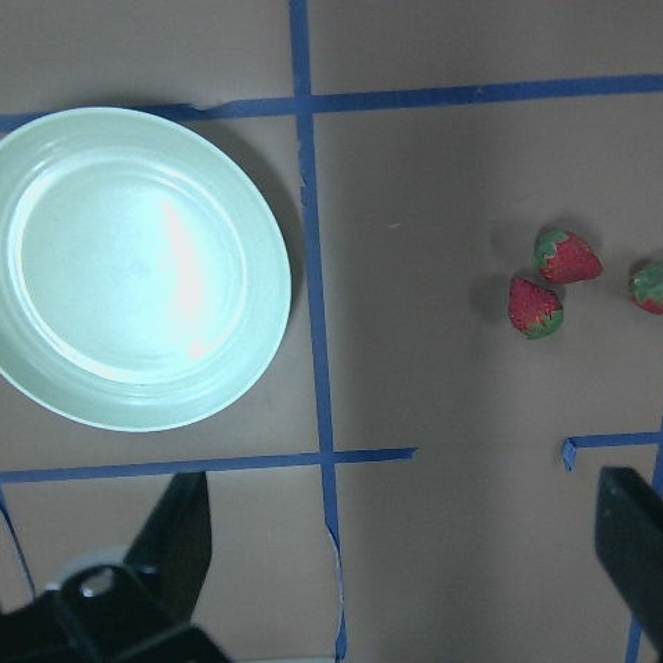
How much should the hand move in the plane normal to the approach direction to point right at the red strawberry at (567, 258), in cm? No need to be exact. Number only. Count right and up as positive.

(+11, +3)

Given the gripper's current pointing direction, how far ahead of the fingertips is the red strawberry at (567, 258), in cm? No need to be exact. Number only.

23

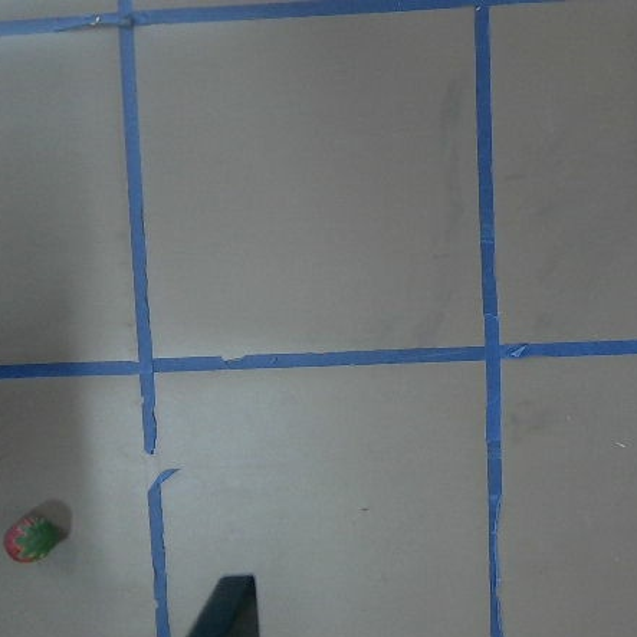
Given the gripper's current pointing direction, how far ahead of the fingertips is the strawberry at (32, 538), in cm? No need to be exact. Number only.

29

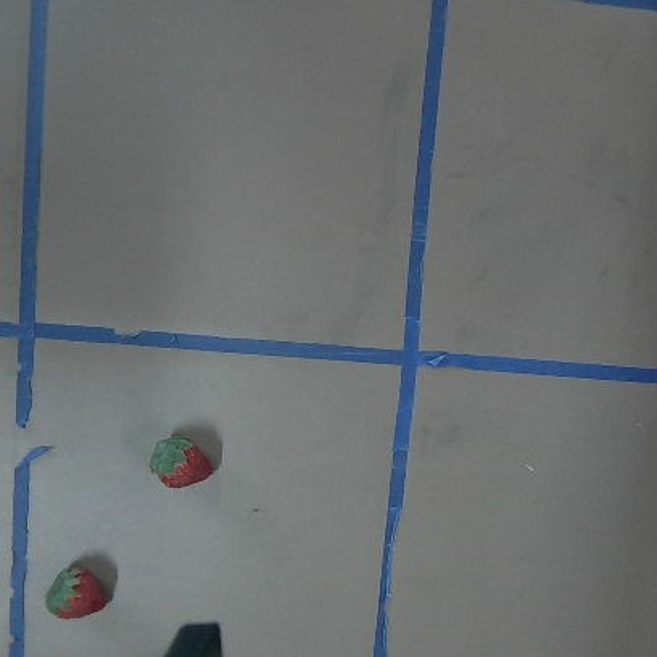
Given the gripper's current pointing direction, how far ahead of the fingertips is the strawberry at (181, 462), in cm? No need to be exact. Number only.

30

